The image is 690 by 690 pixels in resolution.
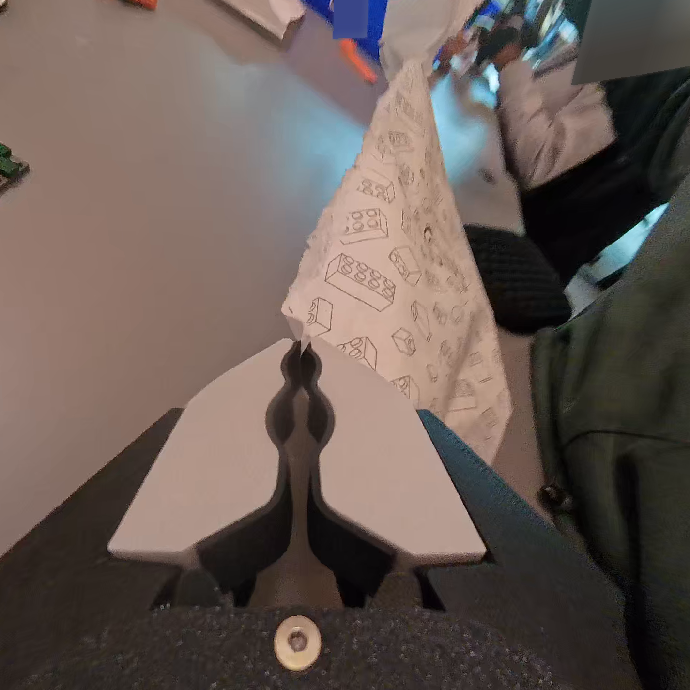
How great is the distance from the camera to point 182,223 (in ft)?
0.748

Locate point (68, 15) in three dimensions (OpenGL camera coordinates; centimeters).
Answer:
(-19.5, 22.8, -27.0)

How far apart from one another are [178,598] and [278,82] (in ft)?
1.499

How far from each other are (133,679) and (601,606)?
64 millimetres

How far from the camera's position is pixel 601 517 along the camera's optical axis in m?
0.255

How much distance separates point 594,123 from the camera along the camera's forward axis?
880 millimetres

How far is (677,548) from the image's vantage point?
8.82 inches

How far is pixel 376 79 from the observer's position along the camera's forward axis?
0.563 m

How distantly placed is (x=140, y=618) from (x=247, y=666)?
0.016m

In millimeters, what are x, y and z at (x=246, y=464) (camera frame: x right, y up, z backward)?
(-21, -25, -76)

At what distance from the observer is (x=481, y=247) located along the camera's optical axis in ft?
1.354

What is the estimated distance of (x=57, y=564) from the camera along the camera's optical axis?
53 millimetres

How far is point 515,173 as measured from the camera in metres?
0.965

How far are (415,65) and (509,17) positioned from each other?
33.87 inches

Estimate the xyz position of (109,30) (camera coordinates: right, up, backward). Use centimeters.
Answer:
(-17.5, 22.9, -28.7)

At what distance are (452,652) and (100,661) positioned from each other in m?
0.043

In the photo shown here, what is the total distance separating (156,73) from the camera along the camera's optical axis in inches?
11.49
